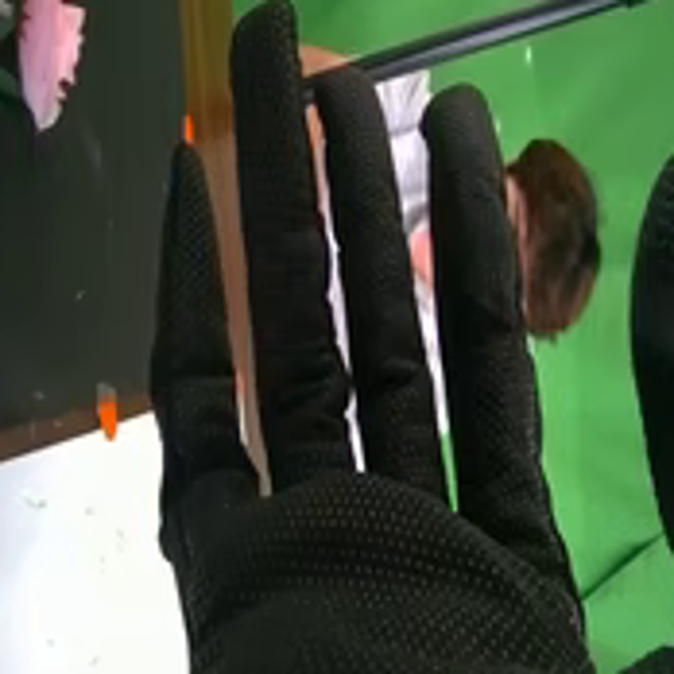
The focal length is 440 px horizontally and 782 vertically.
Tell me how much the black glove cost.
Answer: I can't tell what the glove cost from a photo.
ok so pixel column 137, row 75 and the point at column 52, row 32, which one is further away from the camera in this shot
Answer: Pixel column 137, row 75
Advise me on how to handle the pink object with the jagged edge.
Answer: Grip it gently by its smoother side and avoid squeezing the jagged edge.
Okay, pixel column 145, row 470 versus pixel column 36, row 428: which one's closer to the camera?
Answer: Pixel column 36, row 428
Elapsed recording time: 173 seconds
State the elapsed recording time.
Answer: 173 seconds
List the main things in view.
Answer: Black dotted glove, person, green backdrop, dark and white surfaces, pink object, black rod
